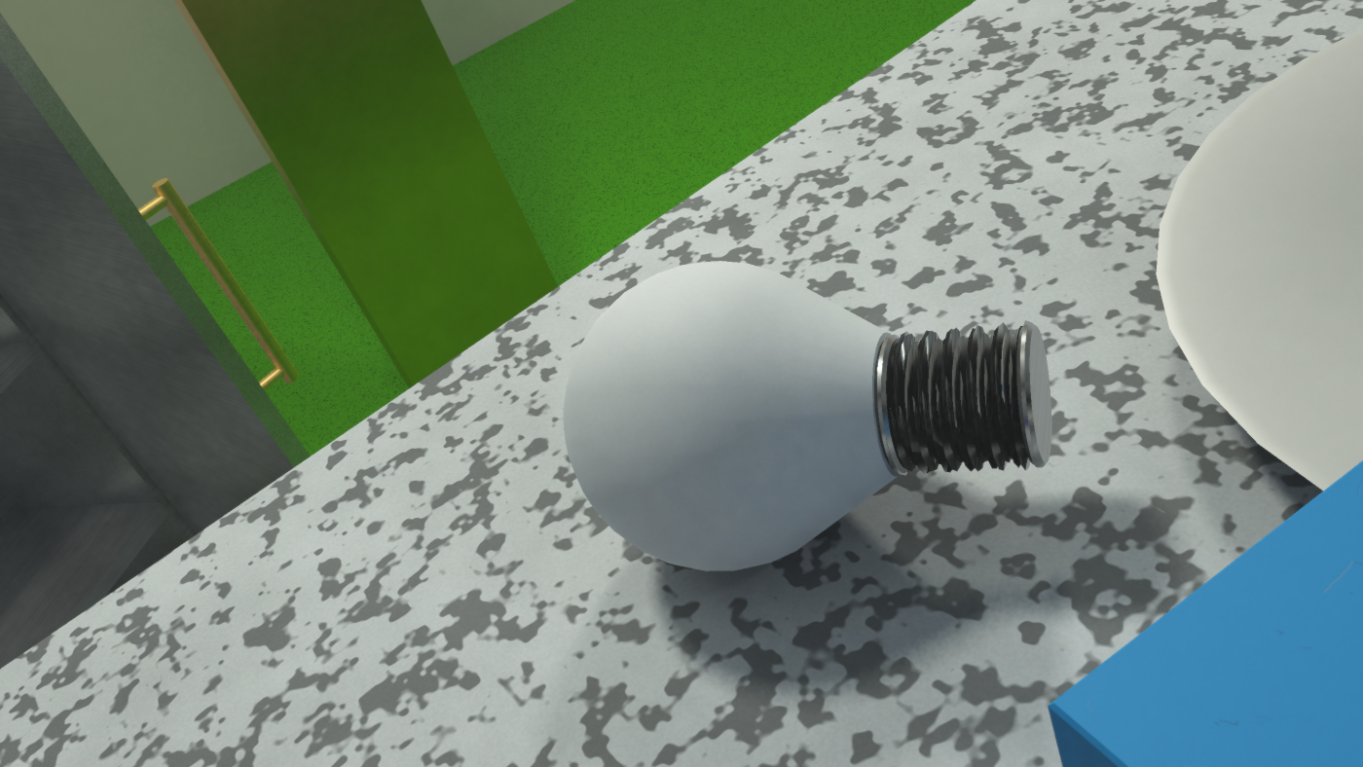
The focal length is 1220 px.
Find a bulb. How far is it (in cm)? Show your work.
Position in the image: (779, 412)
Edges: (759, 267), (846, 513)
Span in pixels = sqrt((846 - 759)^2 + (513 - 267)^2) = 261 px
Real span: about 4.7 cm
Depth = focal length * real span / span in pixels = 1220 * 4.7 / 261 = 22.0 cm
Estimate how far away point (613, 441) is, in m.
0.21
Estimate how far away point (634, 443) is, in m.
0.21
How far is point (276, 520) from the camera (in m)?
0.31
